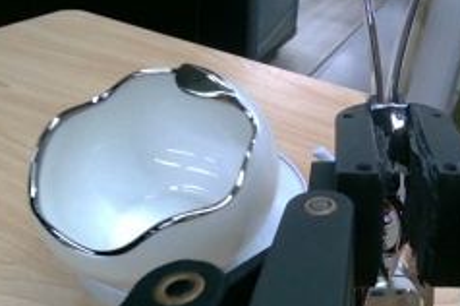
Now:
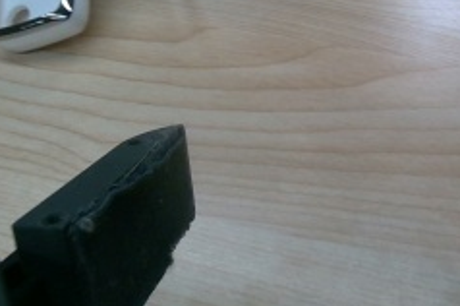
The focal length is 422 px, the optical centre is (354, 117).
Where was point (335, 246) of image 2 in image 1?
out of view
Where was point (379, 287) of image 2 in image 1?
out of view
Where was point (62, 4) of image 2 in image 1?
out of view
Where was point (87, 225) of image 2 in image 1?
on the gripper
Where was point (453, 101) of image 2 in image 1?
out of view
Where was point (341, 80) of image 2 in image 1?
out of view
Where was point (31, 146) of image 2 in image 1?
out of view
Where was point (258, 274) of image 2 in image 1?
out of view
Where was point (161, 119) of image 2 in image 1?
out of view
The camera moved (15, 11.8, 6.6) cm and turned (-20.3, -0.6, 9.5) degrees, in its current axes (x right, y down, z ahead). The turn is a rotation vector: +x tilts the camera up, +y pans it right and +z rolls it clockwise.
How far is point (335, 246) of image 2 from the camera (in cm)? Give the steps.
Same point in image 1: out of view, so can't triangulate
Depth ≈ 12.7 cm
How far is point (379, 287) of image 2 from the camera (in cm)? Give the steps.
Same point in image 1: out of view, so can't triangulate
Depth ≈ 12.0 cm
